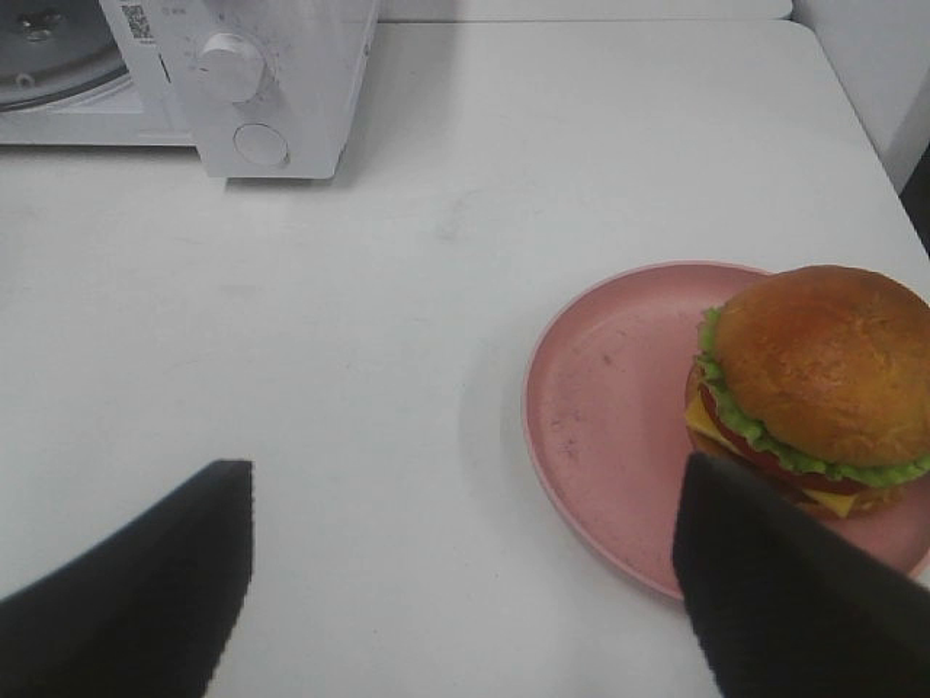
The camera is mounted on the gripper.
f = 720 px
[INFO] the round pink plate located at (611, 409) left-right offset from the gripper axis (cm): right by 8.5
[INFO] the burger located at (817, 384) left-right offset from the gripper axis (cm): right by 15.1
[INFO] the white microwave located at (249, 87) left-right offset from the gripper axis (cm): left by 12.4
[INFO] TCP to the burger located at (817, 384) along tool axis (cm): 17.1
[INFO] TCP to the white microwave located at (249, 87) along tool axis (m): 0.368
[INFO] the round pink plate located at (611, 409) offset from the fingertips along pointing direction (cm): 25.2
